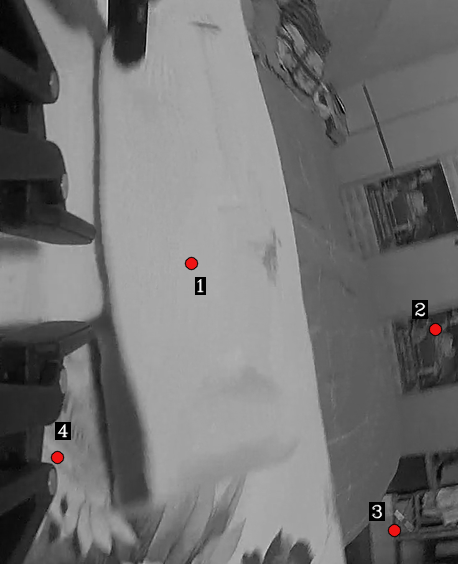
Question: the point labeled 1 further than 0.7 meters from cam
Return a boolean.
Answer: false

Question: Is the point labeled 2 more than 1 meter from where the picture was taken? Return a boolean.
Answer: true

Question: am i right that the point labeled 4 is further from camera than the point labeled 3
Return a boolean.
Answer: false

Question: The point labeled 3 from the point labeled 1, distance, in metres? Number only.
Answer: 4.25

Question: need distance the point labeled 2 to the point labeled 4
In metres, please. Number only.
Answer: 2.43

